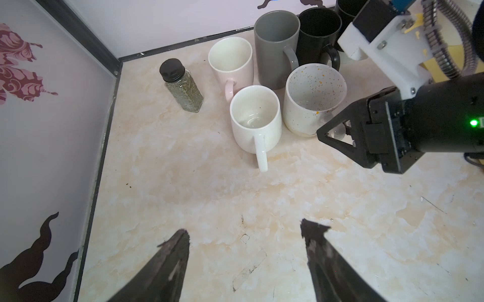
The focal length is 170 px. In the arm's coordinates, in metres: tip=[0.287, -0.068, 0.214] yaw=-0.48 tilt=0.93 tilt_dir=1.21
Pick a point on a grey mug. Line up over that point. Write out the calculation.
Grey mug: pixel (276, 47)
Spot straight below the gripper: (262, 235)
Offset right in the picture ≈ 0.042 m
Offset up in the picture ≈ 0.265 m
Picture right, in the arm's axes = (cos(yaw), sin(yaw)) = (cos(-0.48), sin(-0.48)) = (0.887, -0.462)
Picture up, in the arm's axes = (-sin(yaw), cos(yaw)) = (0.462, 0.887)
Move = offset right * picture right + offset up * picture up = 0.042 * (0.887, -0.462) + 0.265 * (0.462, 0.887) = (0.160, 0.216) m
Goal = tip + move = (0.287, -0.068) + (0.160, 0.216) = (0.447, 0.148) m
Length of the move = sqrt(0.160^2 + 0.216^2) = 0.269 m
Already lined up (within 0.02 m)? 0.269 >= 0.02, so no
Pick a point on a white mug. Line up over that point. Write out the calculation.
White mug: pixel (255, 117)
Spot straight below the gripper: (262, 235)
Offset right in the picture ≈ -0.005 m
Offset up in the picture ≈ 0.209 m
Picture right, in the arm's axes = (cos(yaw), sin(yaw)) = (cos(-0.48), sin(-0.48)) = (0.887, -0.462)
Picture up, in the arm's axes = (-sin(yaw), cos(yaw)) = (0.462, 0.887)
Move = offset right * picture right + offset up * picture up = -0.005 * (0.887, -0.462) + 0.209 * (0.462, 0.887) = (0.092, 0.188) m
Goal = tip + move = (0.287, -0.068) + (0.092, 0.188) = (0.379, 0.120) m
Length of the move = sqrt(0.092^2 + 0.188^2) = 0.209 m
Already lined up (within 0.02 m)? 0.209 >= 0.02, so no
